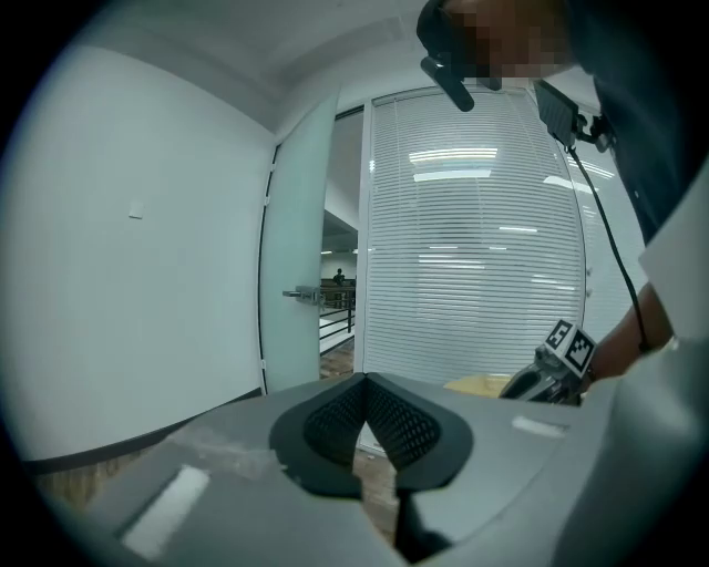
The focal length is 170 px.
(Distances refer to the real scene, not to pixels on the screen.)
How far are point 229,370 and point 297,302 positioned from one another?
947 millimetres

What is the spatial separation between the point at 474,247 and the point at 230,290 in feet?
4.99

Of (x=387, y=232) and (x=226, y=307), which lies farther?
(x=226, y=307)

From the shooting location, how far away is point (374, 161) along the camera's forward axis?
808 millimetres

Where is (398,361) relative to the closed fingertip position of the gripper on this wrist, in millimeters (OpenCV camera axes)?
(188, 323, 660)

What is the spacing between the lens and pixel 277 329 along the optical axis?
997mm

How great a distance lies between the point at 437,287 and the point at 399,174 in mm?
606

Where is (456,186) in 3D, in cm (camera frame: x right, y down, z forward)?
(46.7, -47.2, 65.8)

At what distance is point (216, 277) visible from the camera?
37.40 inches

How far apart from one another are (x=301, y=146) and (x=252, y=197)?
60.7cm

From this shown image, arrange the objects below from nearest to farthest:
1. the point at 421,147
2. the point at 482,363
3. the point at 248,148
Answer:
1. the point at 482,363
2. the point at 421,147
3. the point at 248,148

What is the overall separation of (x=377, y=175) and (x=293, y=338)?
38.39 inches

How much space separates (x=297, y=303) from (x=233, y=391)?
1.08 m

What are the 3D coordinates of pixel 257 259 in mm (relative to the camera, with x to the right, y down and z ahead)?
(-828, -213, 1241)

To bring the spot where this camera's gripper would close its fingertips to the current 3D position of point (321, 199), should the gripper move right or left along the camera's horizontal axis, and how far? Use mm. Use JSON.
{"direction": "left", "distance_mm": 156}

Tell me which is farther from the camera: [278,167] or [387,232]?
[278,167]

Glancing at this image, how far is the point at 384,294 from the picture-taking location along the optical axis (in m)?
0.80

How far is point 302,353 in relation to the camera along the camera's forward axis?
73.0 centimetres

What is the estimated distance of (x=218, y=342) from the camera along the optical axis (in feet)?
3.15

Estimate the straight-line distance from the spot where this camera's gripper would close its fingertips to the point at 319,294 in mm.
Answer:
558

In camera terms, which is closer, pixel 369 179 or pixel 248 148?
pixel 369 179

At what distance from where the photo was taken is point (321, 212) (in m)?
0.62

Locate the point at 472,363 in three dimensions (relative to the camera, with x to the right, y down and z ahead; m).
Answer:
(0.514, 0.354, 0.628)

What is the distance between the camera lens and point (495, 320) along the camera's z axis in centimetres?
59.8

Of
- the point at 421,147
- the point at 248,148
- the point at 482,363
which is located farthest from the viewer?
the point at 248,148

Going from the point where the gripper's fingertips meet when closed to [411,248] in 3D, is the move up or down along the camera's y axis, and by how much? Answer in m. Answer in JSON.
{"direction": "up", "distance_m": 0.227}

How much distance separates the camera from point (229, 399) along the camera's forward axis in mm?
982
